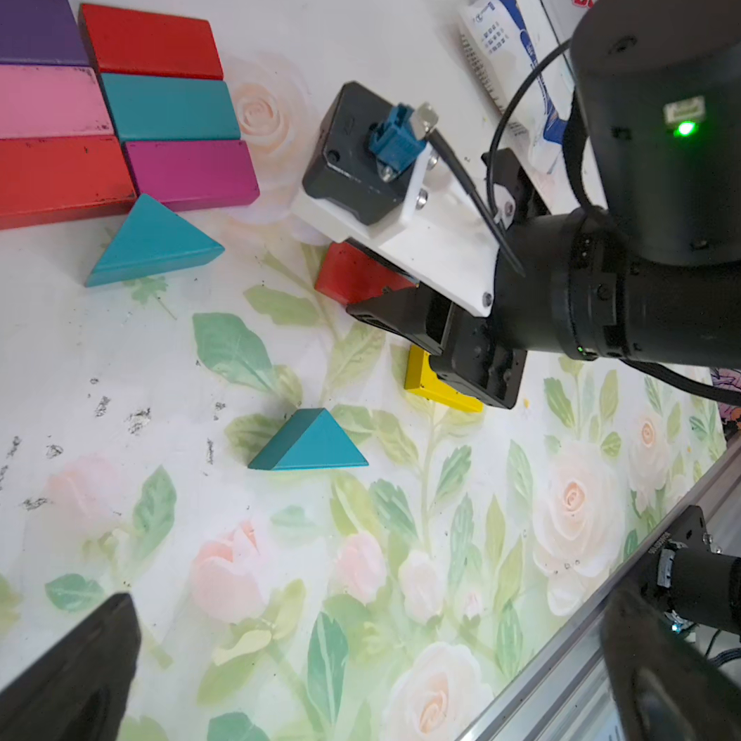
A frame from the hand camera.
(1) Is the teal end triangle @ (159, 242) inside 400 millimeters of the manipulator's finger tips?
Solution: yes
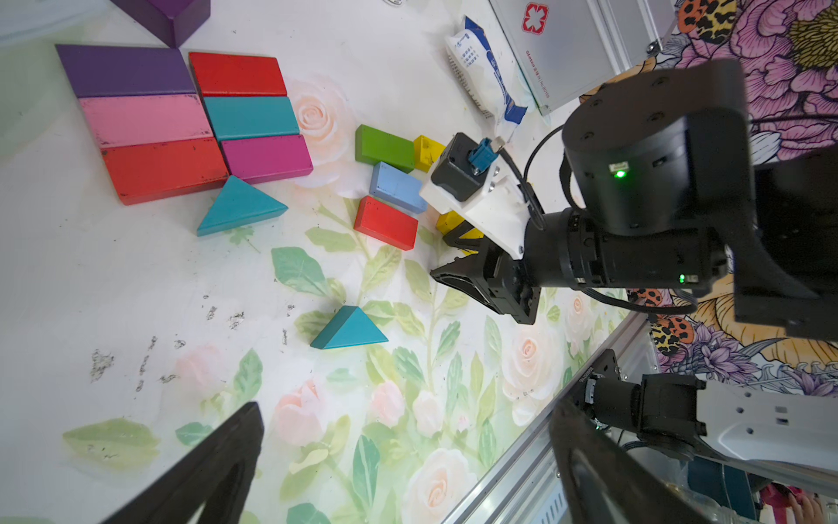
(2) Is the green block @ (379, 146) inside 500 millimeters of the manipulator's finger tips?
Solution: yes
